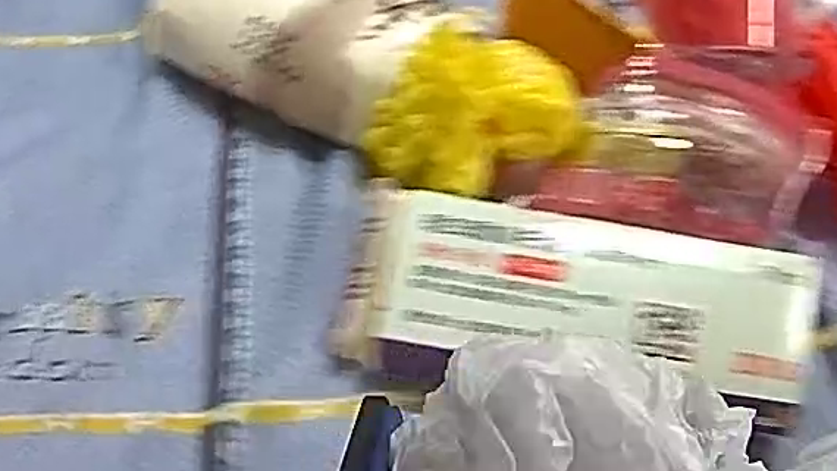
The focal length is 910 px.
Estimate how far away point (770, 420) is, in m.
0.209
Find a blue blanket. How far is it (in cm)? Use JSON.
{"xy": [77, 364], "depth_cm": 19.3}
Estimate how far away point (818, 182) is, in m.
0.294
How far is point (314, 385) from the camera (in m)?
0.205
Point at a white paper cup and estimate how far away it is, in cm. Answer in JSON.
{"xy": [281, 6], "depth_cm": 25.5}
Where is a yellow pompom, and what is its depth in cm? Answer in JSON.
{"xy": [469, 106], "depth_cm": 23.3}
